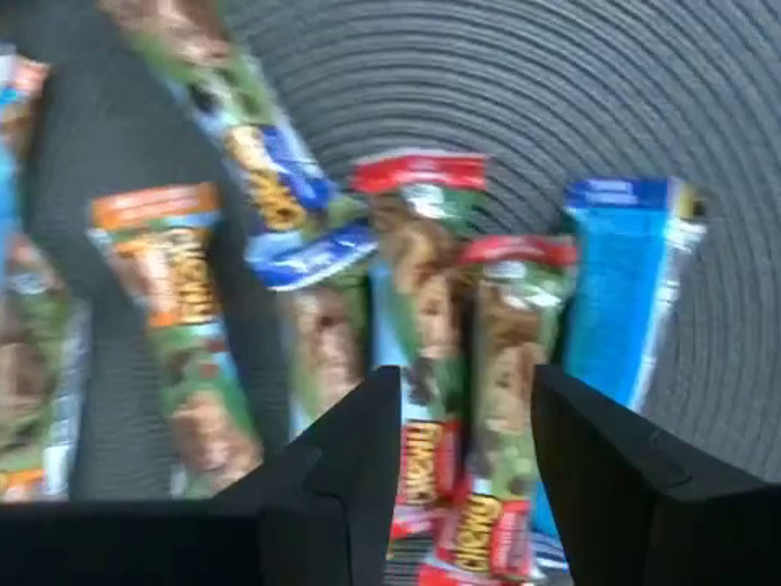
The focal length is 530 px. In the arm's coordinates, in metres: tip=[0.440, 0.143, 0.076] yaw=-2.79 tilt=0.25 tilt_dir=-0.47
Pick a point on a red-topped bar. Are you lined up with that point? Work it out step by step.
Red-topped bar: pixel (501, 332)
Spot straight below the gripper: (481, 321)
Error right in the image: about 0.006 m
Error up in the image: about -0.003 m
Image right, in the arm's axes = (cos(yaw), sin(yaw)) = (cos(-2.79), sin(-2.79)) = (-0.939, -0.344)
Image up, in the arm's axes = (-sin(yaw), cos(yaw)) = (0.344, -0.939)
Move = error right * image right + error up * image up = 0.006 * (-0.939, -0.344) + (-0.003) * (0.344, -0.939) = (-0.007, 0.001) m
New position = tip + move = (0.440, 0.143) + (-0.007, 0.001) = (0.433, 0.144) m
Distance to move = sqrt((-0.007)^2 + 0.001^2) = 0.007 m
Lined up (within 0.02 m)? 0.007 < 0.02, so yes
